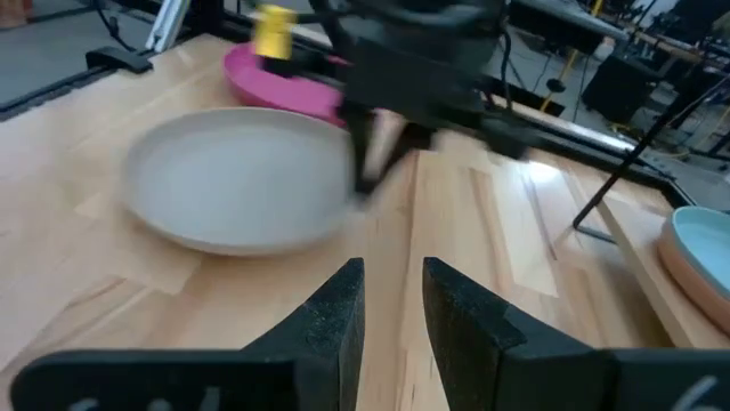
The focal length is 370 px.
**Question:** i need the depth for pixel (61, 273)
Reply in plain English.
**Answer:** Maybe 8.2 inches.

**Question:** I'd like the distance from the camera to pixel (171, 26). Reply in plain English.
**Answer:** I'd say 18.2 inches.

**Question:** Distance of pixel (611, 178) from the lens? Reply in plain English.
**Answer:** I'd say 14.5 inches.

**Question:** If I drew a straight line from pixel (672, 79) to pixel (521, 336), how long would it be? Reply in plain English.
**Answer:** Best guess: 182.7 inches.

**Question:** More than 2 inches between the camera and pixel (521, 336)? (yes/no)
**Answer:** Yes

**Question:** Work out how far pixel (98, 168) is from the camera's viewpoint. Reply in plain English.
**Answer:** Maybe 10.9 inches.

**Question:** Tell me if pixel (672, 79) is farther away than pixel (711, 285). (yes/no)
**Answer:** Yes

**Question:** Distance of pixel (711, 285) relative to pixel (171, 26)? Reply in plain English.
**Answer:** Somewhere around 23.8 inches.

